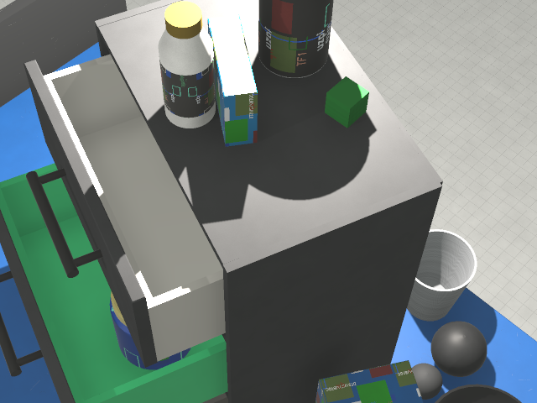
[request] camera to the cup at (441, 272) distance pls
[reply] Roughly 47.6 inches.
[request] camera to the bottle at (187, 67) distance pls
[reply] Roughly 30.6 inches.
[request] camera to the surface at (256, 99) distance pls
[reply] Roughly 30.9 inches.
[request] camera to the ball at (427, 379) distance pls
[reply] Roughly 43.6 inches.
